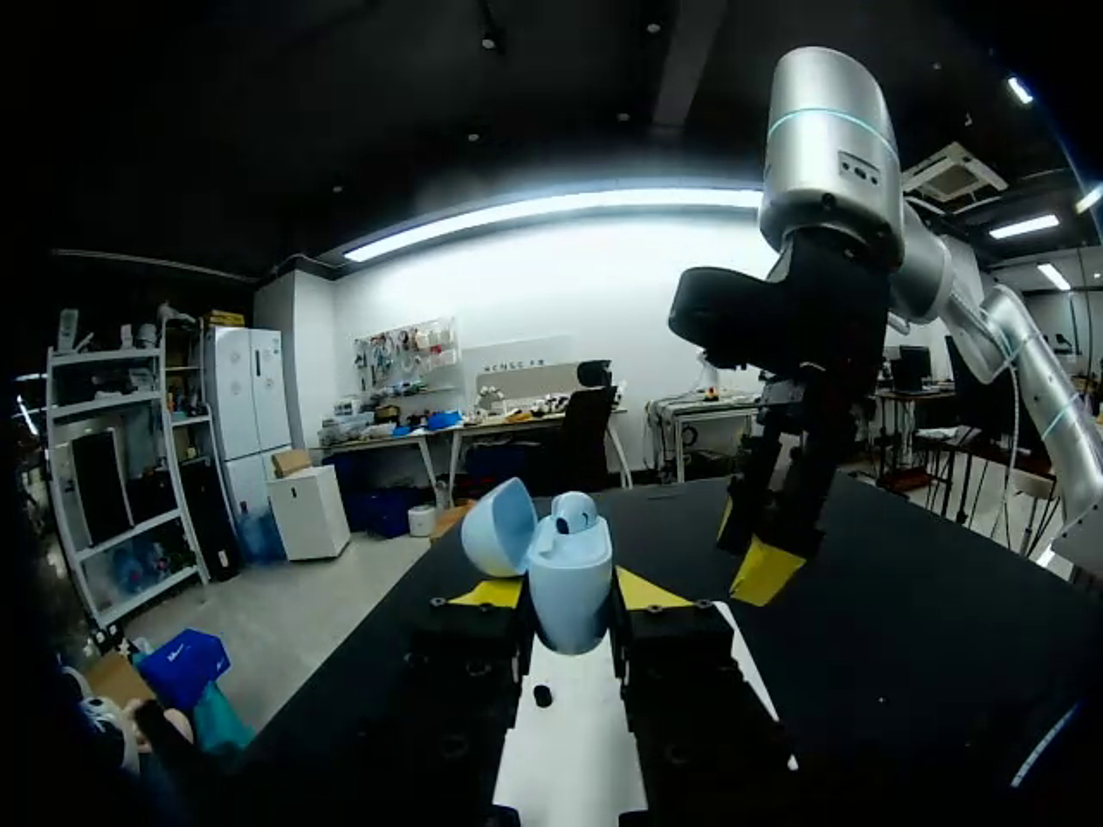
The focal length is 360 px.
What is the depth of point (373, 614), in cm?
30.1
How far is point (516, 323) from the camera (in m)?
3.038
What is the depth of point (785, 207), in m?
0.145
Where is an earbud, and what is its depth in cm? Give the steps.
Pixel: (573, 509)
Edges: (554, 517), (596, 506)
Span in the image = sqrt((596 - 554)^2 + (517 - 506)^2) = 43 px
Real span ≈ 1.4 cm
Depth = focal length * real span / span in the image = 360 * 1.4 / 43 = 11.7 cm
